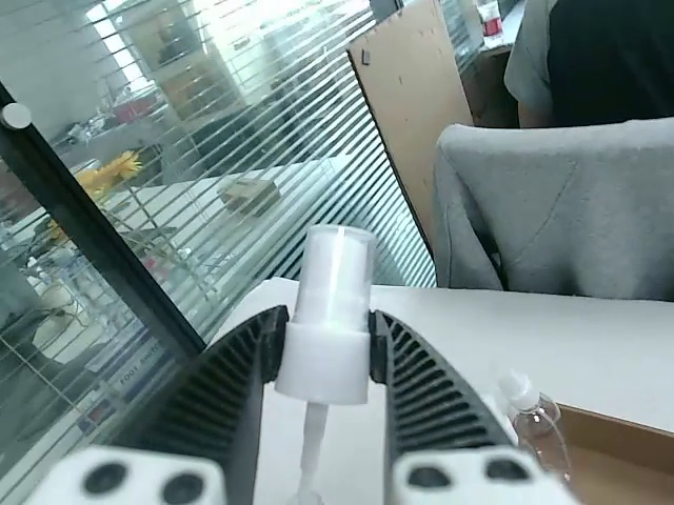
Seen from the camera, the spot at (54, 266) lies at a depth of 66.2 centimetres.
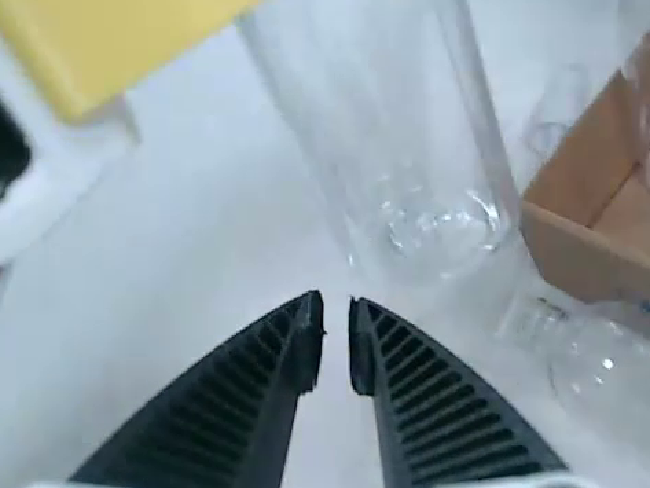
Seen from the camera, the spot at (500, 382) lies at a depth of 24.7 centimetres.
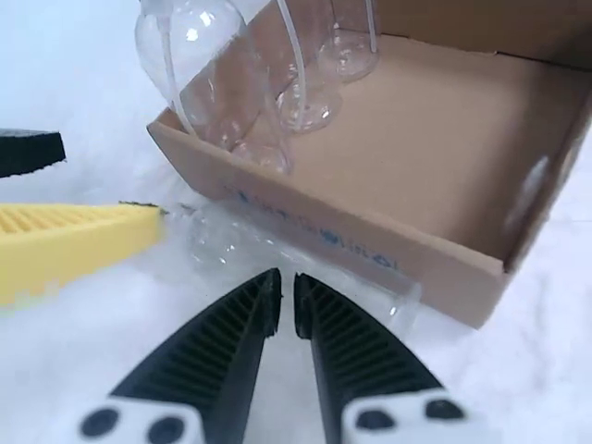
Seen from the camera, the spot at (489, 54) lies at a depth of 25.2 centimetres.
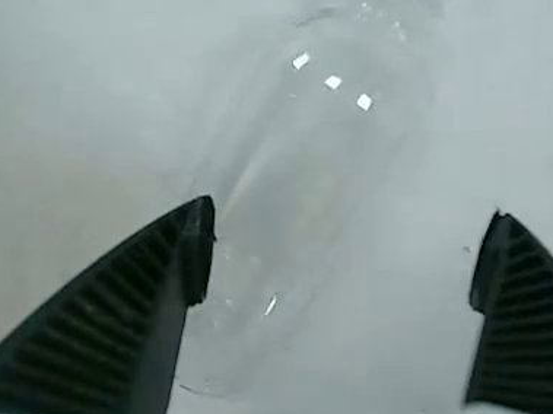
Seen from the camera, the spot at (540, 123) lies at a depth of 17.4 centimetres.
